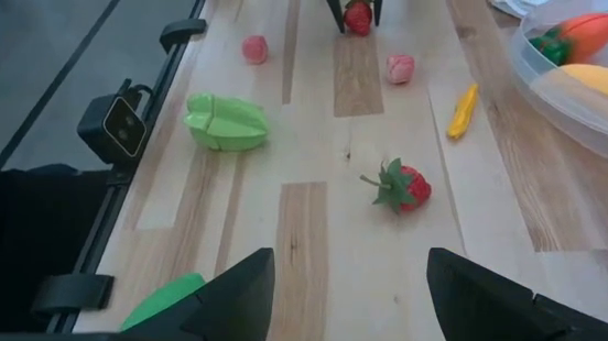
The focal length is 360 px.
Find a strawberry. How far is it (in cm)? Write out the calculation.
Pixel: (403, 186)
Opposite edges: (376, 199), (421, 175)
Size in pixels = sqrt((421 - 376)**2 + (199 - 175)**2) = 51 px
True size ~ 3.7 cm
Distance from the camera = focal length * true size / size in pixels = 360 * 3.7 / 51 = 26.1 cm
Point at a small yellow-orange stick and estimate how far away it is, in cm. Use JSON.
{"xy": [467, 100], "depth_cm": 31.0}
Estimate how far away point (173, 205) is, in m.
0.300
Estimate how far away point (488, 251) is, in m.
0.238
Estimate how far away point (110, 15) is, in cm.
247.4
